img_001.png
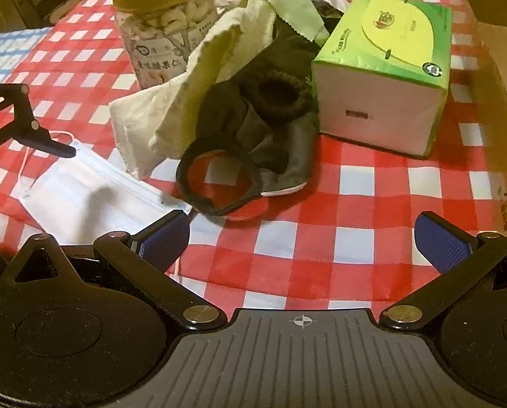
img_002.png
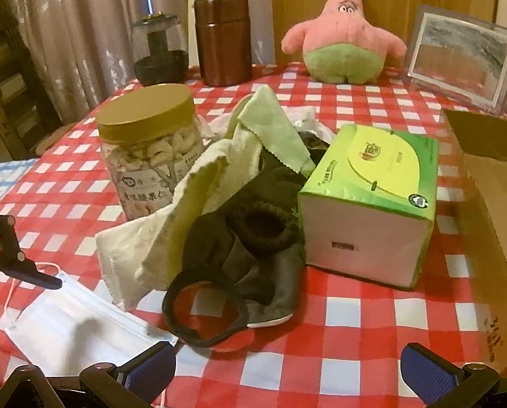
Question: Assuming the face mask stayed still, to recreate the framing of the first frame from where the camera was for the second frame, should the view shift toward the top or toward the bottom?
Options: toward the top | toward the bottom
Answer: toward the bottom

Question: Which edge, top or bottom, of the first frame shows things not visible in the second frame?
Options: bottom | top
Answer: bottom

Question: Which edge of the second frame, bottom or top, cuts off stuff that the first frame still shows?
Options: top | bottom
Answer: bottom

